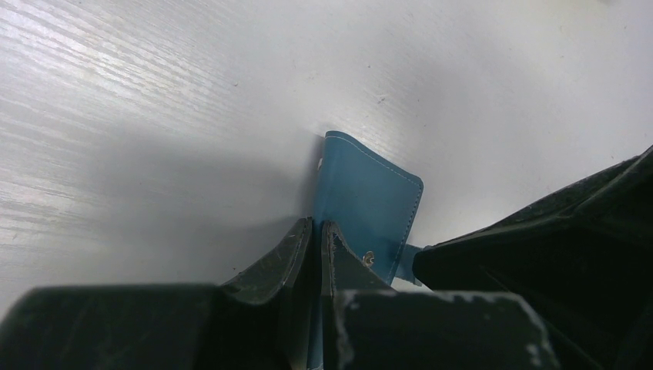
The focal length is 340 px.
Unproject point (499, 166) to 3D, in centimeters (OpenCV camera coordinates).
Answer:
(12.5, -1.6, 24.7)

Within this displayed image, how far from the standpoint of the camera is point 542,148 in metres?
0.274

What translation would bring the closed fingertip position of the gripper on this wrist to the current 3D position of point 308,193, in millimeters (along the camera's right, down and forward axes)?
(-7, -14, 18)

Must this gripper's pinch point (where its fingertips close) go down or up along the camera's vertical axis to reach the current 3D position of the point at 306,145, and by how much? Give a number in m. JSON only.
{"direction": "up", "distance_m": 0.038}

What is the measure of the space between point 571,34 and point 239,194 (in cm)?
29.6

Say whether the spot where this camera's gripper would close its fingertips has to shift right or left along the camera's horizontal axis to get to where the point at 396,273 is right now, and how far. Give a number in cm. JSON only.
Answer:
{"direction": "right", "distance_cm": 4.3}

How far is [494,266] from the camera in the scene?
11.7 cm

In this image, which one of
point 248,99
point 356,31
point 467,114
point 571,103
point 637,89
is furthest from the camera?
point 637,89

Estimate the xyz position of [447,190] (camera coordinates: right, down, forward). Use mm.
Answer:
(77, 1, 221)

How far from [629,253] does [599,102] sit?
31.2 cm

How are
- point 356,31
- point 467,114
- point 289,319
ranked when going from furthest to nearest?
point 467,114 > point 356,31 > point 289,319

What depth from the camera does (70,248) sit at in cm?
12.0

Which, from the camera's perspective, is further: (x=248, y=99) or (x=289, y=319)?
(x=248, y=99)

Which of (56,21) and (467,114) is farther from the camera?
(467,114)

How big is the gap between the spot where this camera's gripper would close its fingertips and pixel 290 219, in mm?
21

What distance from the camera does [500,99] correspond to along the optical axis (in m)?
0.235

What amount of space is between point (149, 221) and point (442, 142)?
0.555ft

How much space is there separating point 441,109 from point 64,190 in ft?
0.631

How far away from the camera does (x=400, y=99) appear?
7.43 inches

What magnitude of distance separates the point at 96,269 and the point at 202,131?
2.60 inches

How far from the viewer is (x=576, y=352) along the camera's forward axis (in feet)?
0.307

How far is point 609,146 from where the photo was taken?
13.44 inches

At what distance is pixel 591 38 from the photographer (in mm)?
287

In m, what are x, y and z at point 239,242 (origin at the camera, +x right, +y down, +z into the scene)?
(-0.042, 0.024, 0.153)

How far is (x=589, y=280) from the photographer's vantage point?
0.299ft

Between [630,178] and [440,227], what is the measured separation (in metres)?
0.149

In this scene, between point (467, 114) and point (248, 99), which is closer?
point (248, 99)
